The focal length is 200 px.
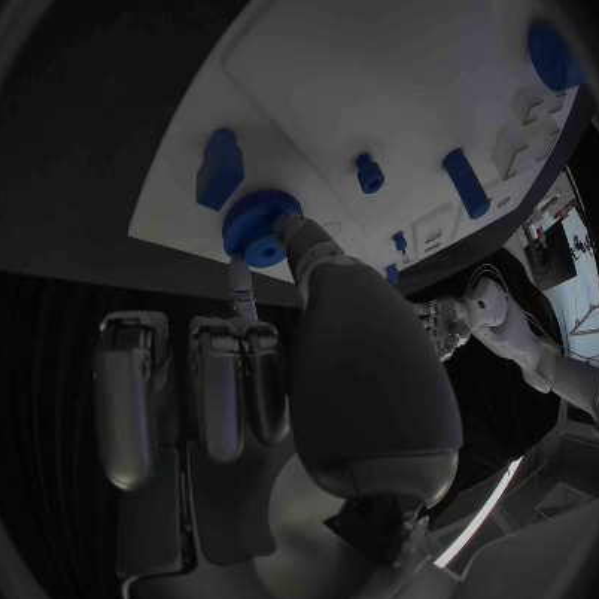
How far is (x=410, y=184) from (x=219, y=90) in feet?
0.41

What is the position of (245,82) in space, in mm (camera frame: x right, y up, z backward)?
(-18, 60, -52)

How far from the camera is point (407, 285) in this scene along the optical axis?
0.51 metres

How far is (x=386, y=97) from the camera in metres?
0.07

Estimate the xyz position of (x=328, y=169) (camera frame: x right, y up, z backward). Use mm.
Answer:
(16, 55, -97)

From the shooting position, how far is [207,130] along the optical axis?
0.07 meters

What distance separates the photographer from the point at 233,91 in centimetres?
6.3

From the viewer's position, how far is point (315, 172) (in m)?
0.12

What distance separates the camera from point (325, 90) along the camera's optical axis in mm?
60

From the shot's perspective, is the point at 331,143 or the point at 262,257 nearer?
the point at 331,143

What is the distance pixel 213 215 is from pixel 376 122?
0.355 feet

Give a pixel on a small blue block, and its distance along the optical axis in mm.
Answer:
(221, 167), 67 mm

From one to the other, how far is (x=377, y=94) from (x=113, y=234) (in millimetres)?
174

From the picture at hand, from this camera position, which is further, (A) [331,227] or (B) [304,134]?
(A) [331,227]

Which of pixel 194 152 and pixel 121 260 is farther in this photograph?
pixel 121 260

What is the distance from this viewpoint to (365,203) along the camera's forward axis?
131 mm

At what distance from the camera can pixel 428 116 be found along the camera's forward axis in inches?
2.93

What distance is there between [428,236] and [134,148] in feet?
0.97
